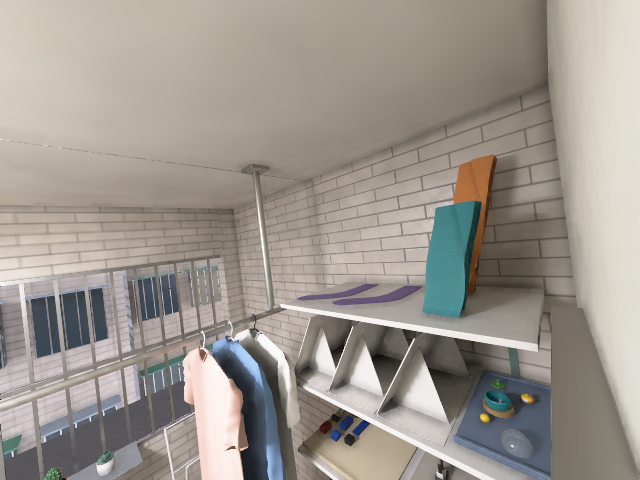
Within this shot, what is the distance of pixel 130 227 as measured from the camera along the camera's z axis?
5.366 feet

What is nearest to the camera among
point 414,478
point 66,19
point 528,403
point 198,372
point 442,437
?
point 66,19

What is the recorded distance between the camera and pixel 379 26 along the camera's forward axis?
17.99 inches

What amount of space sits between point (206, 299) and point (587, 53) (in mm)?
9305

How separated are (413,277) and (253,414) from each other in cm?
84.1

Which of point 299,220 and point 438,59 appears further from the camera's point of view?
point 299,220

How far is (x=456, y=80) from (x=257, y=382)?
113.3 centimetres

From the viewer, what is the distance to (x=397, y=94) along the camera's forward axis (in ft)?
2.26

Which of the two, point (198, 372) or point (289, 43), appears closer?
point (289, 43)

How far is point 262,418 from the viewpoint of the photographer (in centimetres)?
84.8

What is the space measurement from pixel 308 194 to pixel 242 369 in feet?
3.25

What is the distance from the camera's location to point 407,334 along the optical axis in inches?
43.74

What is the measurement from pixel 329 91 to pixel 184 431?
2338 millimetres

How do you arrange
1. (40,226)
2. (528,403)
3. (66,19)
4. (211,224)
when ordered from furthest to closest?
(211,224)
(40,226)
(528,403)
(66,19)

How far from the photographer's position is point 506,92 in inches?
29.51

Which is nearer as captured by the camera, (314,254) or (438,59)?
(438,59)

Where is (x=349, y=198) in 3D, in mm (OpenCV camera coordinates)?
(157, -221, 1279)

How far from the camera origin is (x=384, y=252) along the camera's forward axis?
3.806ft

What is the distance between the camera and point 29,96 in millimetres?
527

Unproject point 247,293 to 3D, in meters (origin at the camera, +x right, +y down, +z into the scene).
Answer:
(-0.641, 0.473, 2.121)

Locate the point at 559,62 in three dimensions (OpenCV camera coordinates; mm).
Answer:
(366, -271, 367)

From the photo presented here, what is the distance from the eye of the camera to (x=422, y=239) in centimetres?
103.0

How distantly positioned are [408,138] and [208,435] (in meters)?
1.44
